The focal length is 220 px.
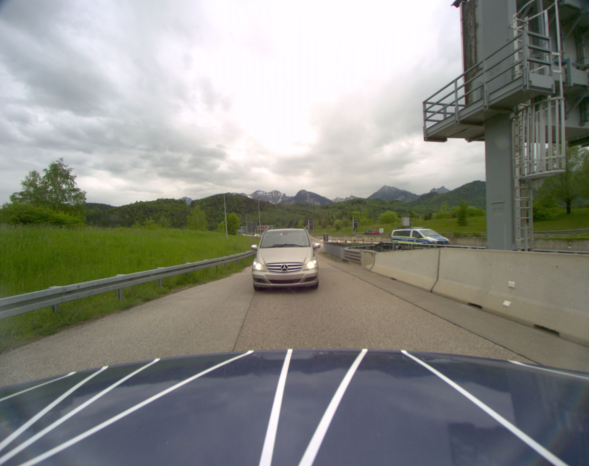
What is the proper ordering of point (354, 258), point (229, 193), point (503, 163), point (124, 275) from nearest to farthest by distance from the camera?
point (503, 163), point (124, 275), point (354, 258), point (229, 193)

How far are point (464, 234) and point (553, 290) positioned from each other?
23.8m

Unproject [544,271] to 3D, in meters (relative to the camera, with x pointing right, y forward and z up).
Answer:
(3.85, 3.47, -0.59)

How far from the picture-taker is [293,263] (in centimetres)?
597

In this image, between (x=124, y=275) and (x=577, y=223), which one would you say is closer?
(x=124, y=275)

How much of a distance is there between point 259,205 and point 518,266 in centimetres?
4897

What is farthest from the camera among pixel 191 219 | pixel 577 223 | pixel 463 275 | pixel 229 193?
pixel 191 219

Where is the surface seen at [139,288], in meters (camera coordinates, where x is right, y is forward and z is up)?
(-3.98, 5.58, -1.43)

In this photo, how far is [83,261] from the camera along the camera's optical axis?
7511 mm

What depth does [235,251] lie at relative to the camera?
17663 mm

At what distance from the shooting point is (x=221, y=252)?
15821mm

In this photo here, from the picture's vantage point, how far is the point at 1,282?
516cm

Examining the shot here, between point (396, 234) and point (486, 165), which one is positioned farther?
point (396, 234)

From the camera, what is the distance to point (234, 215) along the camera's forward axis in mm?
53869

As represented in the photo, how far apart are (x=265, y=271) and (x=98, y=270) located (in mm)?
5814

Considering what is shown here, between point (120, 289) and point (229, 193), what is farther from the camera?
point (229, 193)

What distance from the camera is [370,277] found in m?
8.64

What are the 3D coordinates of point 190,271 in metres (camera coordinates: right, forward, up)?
(-3.68, 7.75, -1.36)

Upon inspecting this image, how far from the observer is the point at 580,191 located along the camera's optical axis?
104ft

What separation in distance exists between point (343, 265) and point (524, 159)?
26.4 ft

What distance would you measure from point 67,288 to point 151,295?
2220 mm

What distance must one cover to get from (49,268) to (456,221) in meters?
64.2

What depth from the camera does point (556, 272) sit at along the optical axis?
3.33 m
